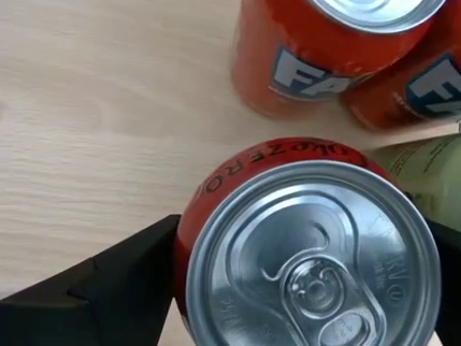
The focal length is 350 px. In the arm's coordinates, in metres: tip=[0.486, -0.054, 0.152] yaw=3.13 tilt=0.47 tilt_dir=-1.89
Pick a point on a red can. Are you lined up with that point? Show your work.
Red can: pixel (308, 261)
Where the gripper would land: (296, 225)
Gap right in the image ≈ -0.006 m (measured in the arm's xy plane; from this camera angle, the point appears right of the landing spot)
Gap up in the image ≈ -0.006 m
Image right, in the arm's axes = (cos(yaw), sin(yaw)) = (cos(3.13), sin(3.13)) = (-1.000, 0.012)
Image up, in the arm's axes = (-sin(yaw), cos(yaw)) = (-0.012, -1.000)
Move = gap right · image right + gap up · image up = -0.006 · (-1.000, 0.012) + (-0.006) · (-0.012, -1.000) = (0.006, 0.006) m
Target = tip + move = (0.486, -0.054) + (0.006, 0.006) = (0.492, -0.048) m
Length of the move = √(0.006² + 0.006²) = 0.008 m
Lined up (within 0.02 m)? 0.008 < 0.02, so yes
